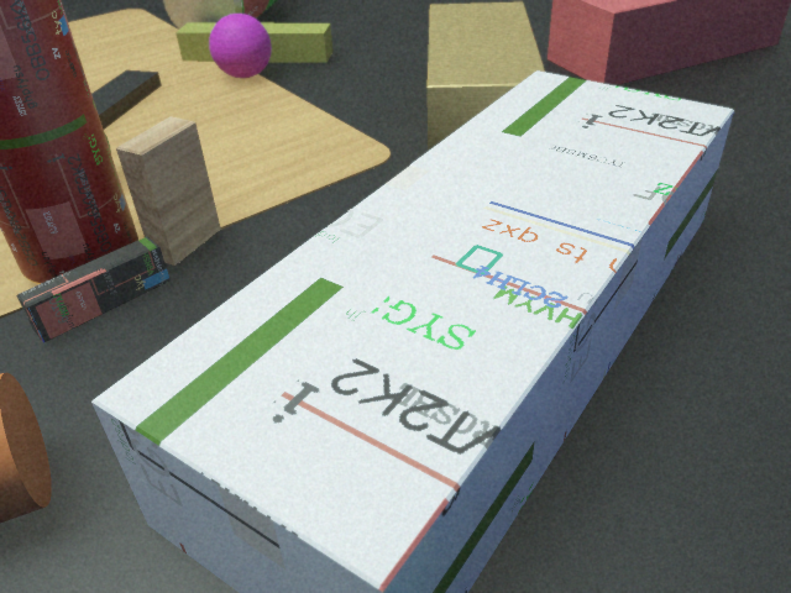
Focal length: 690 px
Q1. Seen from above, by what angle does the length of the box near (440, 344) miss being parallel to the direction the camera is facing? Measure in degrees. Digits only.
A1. 37

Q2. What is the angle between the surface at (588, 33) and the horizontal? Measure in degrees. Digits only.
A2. 90

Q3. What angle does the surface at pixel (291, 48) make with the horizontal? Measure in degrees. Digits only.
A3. 90

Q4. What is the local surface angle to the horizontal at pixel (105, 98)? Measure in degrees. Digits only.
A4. 0

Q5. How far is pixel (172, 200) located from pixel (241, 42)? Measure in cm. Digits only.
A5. 20.6

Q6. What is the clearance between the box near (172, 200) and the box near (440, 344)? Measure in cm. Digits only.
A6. 9.8

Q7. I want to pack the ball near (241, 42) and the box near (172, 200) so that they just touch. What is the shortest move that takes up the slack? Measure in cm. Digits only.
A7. 17.5

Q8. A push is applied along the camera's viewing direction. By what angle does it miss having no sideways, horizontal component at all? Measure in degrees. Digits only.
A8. 51

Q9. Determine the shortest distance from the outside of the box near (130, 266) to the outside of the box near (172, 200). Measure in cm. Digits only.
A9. 0.5

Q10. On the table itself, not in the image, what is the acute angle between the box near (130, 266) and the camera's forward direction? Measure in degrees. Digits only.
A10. 49

